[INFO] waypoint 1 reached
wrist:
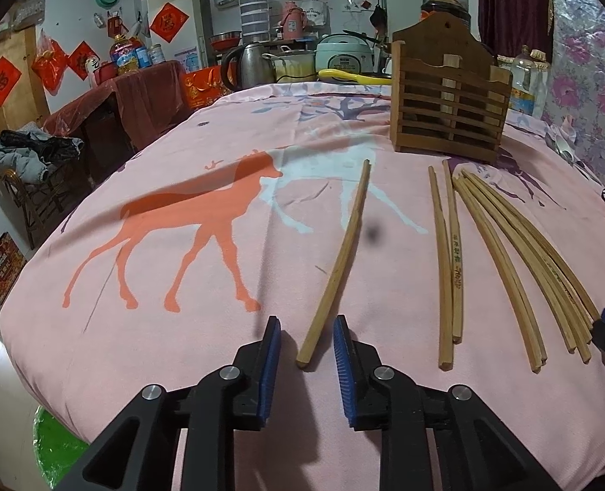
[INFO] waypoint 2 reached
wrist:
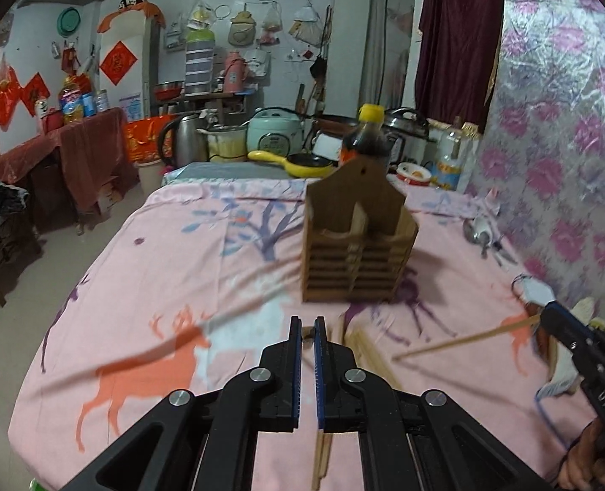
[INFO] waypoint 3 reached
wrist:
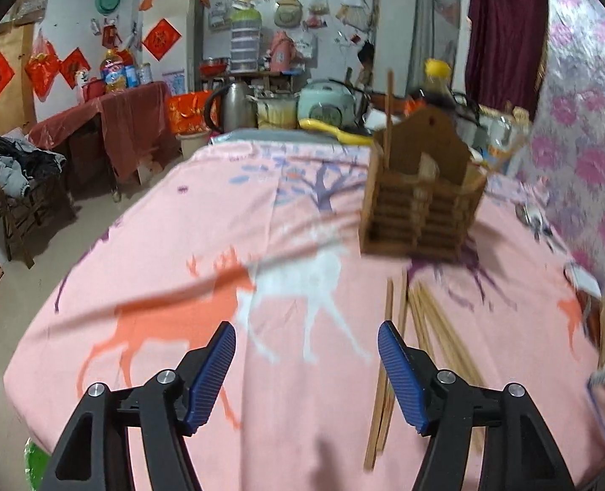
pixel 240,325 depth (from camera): 24 centimeters
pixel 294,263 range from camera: 31 centimeters
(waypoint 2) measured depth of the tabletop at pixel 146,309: 32 centimeters
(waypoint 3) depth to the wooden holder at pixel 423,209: 29 centimeters
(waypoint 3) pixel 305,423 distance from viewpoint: 17 centimeters
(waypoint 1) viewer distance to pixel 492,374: 9 centimeters
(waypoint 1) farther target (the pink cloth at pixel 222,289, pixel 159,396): the pink cloth at pixel 222,289
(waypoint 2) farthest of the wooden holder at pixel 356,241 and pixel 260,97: pixel 260,97
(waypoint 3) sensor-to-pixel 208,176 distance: 51 centimeters
